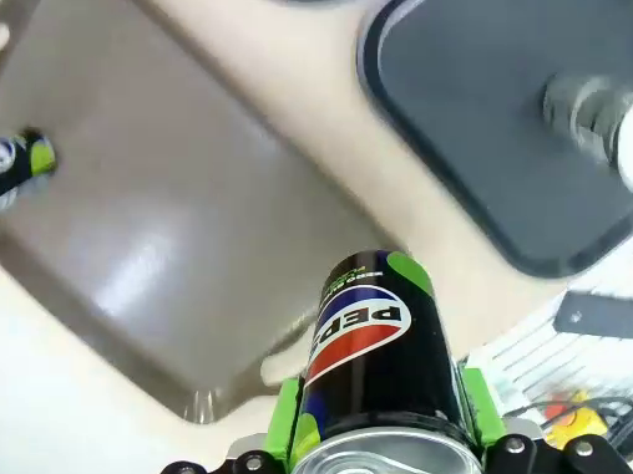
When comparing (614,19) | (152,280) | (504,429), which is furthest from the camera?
(152,280)

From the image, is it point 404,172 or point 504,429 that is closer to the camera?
point 504,429

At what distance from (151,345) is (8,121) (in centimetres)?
24.9

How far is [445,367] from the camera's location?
0.381ft

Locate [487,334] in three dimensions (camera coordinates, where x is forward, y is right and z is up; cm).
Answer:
(37.7, 15.4, -8.6)

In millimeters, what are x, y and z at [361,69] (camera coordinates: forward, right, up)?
(282, 28, 111)

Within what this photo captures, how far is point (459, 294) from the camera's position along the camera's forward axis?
36.1 cm

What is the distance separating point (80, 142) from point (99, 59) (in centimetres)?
6.9

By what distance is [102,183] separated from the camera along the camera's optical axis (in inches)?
13.31

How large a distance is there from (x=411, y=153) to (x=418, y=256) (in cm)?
8.5

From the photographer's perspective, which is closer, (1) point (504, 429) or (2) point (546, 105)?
(1) point (504, 429)

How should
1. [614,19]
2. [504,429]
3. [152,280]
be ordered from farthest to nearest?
[152,280]
[614,19]
[504,429]

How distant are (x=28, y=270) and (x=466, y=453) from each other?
1.380ft

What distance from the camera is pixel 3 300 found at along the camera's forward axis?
0.404 metres

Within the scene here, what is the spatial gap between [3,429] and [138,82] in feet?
1.860

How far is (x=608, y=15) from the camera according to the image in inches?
9.89

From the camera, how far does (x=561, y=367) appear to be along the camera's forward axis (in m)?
0.569

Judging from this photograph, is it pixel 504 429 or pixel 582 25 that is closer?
pixel 504 429

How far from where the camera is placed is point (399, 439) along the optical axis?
9.0 centimetres

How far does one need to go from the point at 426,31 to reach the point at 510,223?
0.159 metres

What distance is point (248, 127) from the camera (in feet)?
1.027

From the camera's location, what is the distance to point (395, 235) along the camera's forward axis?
34.2 cm

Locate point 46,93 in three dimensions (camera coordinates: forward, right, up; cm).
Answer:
(30.7, -21.8, 11.9)
